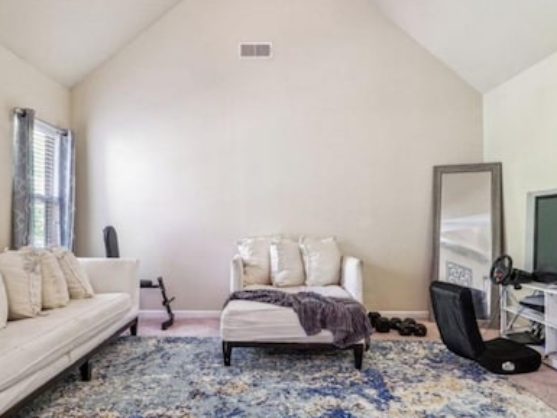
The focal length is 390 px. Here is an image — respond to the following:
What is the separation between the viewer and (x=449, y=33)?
4119 millimetres

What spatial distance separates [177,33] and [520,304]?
4.61 meters

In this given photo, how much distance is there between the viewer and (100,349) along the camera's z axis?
2.89m

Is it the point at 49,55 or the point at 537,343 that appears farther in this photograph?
the point at 49,55

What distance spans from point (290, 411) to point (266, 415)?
0.47 ft

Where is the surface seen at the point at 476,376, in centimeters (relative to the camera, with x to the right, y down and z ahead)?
(142, 121, 275)

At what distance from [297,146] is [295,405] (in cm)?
300

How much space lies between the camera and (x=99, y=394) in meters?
2.42

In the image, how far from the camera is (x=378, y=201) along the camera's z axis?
4.56 m

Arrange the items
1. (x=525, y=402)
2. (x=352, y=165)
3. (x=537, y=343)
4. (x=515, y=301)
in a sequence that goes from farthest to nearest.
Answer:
(x=352, y=165)
(x=515, y=301)
(x=537, y=343)
(x=525, y=402)

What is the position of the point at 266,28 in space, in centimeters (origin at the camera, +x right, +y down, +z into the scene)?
(-14, -213, 465)

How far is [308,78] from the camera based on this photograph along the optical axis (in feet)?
15.2

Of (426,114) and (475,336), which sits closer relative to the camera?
(475,336)

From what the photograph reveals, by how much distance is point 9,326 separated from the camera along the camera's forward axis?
7.52 ft

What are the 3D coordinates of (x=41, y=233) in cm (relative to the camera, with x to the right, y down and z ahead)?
(-252, 27, 406)

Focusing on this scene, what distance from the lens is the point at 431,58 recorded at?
15.2 ft

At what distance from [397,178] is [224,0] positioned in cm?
292

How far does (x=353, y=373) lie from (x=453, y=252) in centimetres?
219

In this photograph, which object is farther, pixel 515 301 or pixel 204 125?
pixel 204 125

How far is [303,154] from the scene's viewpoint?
4.59 m

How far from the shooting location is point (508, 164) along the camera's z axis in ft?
13.4

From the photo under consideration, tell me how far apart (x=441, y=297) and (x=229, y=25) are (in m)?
3.81

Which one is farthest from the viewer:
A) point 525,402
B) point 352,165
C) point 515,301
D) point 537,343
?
point 352,165
